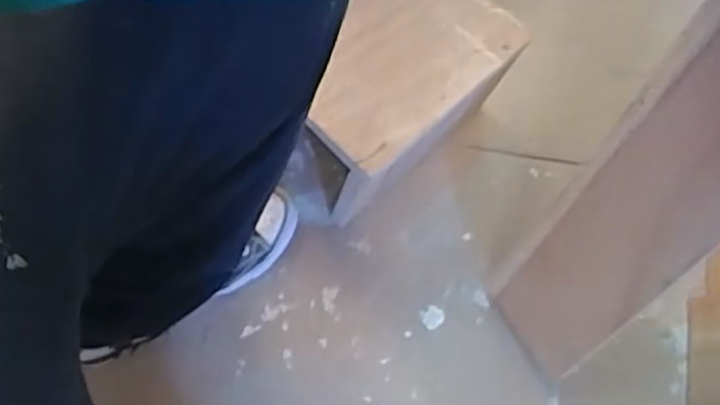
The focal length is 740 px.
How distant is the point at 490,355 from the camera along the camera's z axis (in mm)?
807

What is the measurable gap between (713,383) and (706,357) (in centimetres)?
2.8

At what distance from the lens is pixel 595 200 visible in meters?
0.66

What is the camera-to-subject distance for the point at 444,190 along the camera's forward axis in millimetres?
872

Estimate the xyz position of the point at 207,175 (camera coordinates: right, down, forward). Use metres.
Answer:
(-0.105, -0.018, 0.492)

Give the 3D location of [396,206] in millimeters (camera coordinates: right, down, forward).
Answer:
(36, 5, 860)

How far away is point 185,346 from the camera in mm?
750

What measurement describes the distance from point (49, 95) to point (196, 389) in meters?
0.43

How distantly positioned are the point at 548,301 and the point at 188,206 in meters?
0.38

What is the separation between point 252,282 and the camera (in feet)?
2.61

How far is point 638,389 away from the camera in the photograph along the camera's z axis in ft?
2.71

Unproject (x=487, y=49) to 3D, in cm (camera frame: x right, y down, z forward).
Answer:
(11.7, -14.6, 74.1)

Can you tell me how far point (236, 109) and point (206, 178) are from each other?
0.07 m

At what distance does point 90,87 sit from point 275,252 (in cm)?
41.8

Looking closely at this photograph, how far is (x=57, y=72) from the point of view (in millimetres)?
399

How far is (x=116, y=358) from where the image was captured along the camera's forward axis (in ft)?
2.37

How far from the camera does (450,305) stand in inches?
32.39
